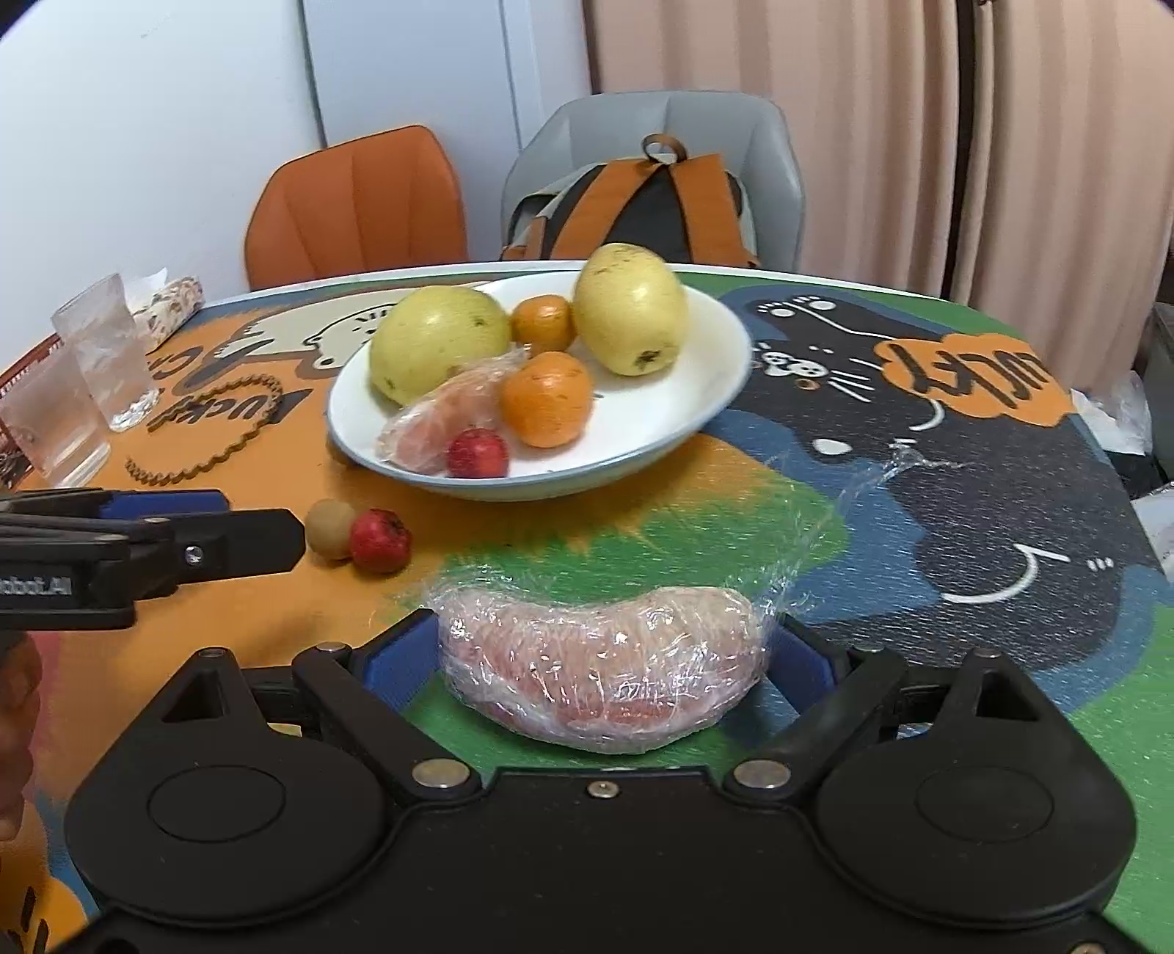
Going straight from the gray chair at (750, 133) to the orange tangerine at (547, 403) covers 0.671 m.
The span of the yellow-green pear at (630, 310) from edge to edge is 0.058 m.
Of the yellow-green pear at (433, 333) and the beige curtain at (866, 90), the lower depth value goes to the yellow-green pear.
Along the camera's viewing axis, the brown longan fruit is 0.203 m out.
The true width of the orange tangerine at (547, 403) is 0.042 m.
